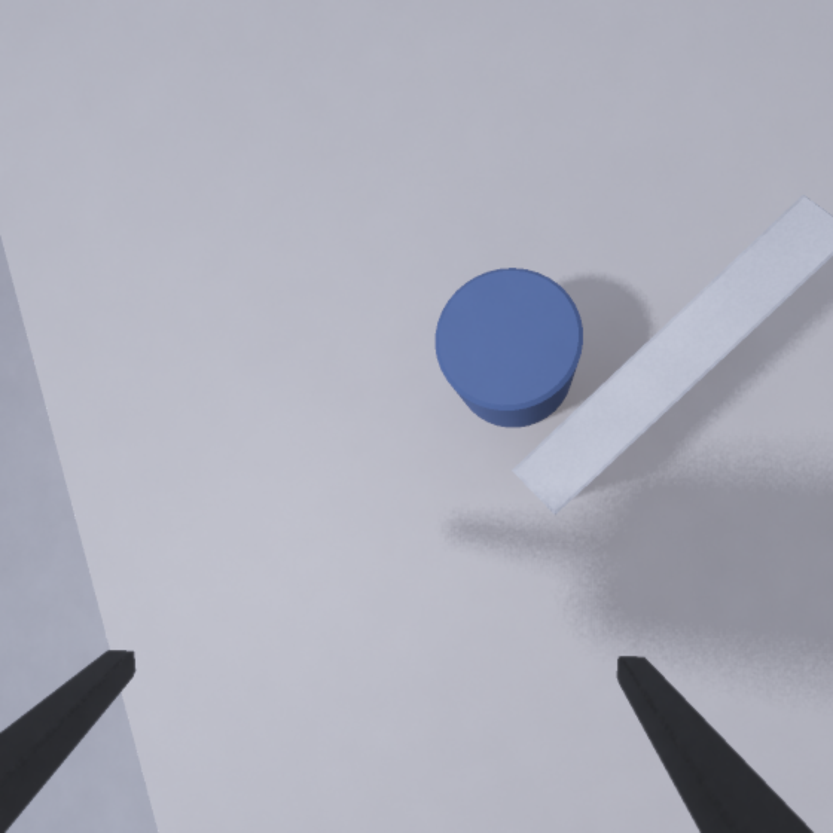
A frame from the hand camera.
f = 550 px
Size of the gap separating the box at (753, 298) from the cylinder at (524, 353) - 0.9 cm
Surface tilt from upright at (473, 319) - 90°
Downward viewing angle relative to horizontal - 76°
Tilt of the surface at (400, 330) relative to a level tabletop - 0°
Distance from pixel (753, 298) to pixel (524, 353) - 6.0 cm
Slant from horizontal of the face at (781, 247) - 0°
